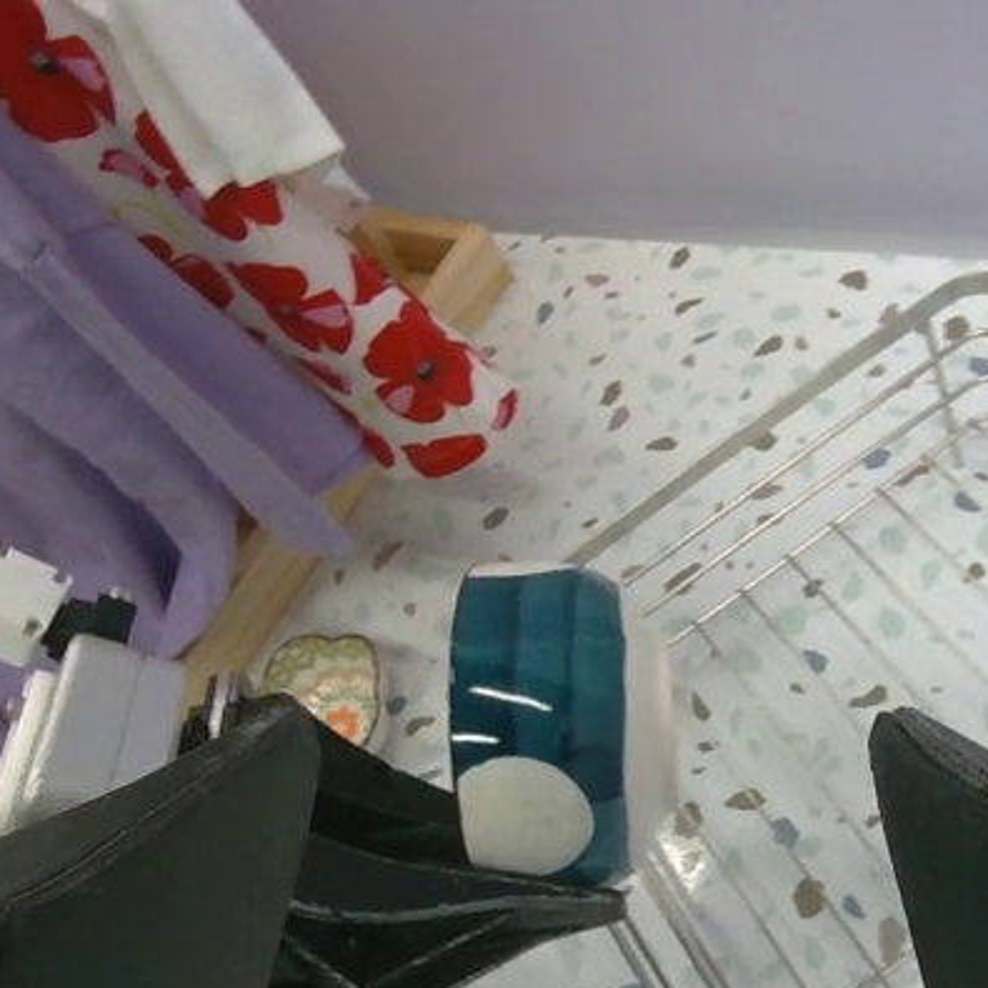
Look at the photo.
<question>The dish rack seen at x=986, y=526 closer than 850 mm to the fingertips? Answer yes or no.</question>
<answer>Yes</answer>
